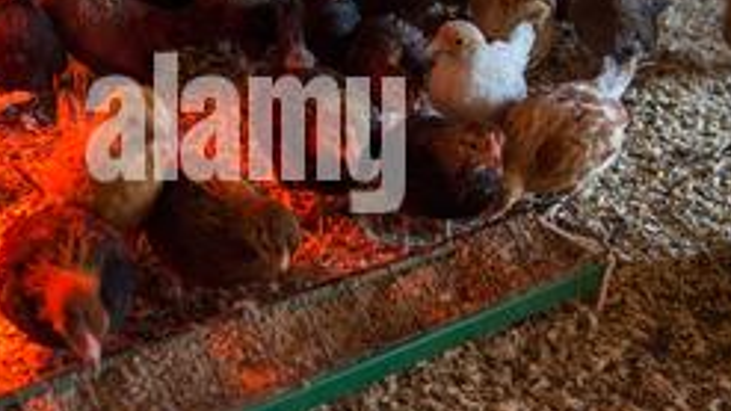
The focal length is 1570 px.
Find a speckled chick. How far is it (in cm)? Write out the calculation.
Location: (66, 279)
Edges: (34, 214), (102, 359)
Apparent span = √((102 − 34)² + (359 − 214)²) = 160 px
Real span ≈ 10.2 cm
Distance from the camera = focal length × real span / apparent span = 1570 × 10.2 / 160 = 100.1 cm
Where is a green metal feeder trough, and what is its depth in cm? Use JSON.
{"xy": [158, 403], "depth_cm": 98.0}
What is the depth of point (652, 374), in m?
1.085
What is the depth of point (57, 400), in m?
0.966
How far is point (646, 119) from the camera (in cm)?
145.6
